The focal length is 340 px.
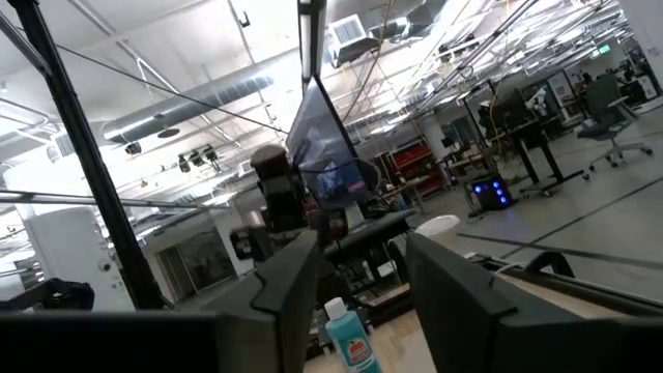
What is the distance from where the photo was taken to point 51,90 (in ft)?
2.230

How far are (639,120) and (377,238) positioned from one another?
573.5 cm

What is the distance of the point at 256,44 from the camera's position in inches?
136.90

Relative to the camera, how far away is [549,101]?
4695 millimetres

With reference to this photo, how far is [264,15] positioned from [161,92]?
1434 millimetres

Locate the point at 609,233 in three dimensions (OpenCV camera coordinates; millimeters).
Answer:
(2208, 362, 2655)

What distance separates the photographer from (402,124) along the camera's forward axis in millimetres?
4944

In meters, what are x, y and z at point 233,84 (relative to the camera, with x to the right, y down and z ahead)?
(-1.054, -1.112, 3.611)

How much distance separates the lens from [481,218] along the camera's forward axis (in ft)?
15.868

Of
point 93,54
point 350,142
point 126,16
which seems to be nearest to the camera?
point 350,142

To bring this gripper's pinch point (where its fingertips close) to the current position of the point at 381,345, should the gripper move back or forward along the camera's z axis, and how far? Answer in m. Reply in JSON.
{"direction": "forward", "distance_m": 0.543}

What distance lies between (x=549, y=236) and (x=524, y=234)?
0.299 meters

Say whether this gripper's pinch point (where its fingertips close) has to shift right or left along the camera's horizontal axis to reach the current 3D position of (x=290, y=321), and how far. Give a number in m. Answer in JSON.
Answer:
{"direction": "left", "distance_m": 0.019}

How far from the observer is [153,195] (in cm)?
459.4

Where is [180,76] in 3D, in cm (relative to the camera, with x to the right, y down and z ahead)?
(-158.5, -117.4, 352.0)

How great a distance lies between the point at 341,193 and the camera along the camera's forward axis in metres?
1.266

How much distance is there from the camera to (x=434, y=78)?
4.924 metres

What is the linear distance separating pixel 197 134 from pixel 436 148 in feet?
11.161

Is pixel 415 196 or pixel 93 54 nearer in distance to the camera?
pixel 93 54

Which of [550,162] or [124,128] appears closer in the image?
[124,128]

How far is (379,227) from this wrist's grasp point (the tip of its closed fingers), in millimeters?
1167

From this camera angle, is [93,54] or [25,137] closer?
[93,54]

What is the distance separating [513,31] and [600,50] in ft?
4.335

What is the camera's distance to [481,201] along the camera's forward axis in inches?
196.46

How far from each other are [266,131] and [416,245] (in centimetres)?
494.9

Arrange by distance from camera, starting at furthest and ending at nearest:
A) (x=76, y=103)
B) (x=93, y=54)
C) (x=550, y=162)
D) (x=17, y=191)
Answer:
1. (x=550, y=162)
2. (x=17, y=191)
3. (x=93, y=54)
4. (x=76, y=103)

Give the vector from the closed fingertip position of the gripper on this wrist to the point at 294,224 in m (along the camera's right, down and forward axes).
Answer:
(-0.067, 0.037, 0.405)
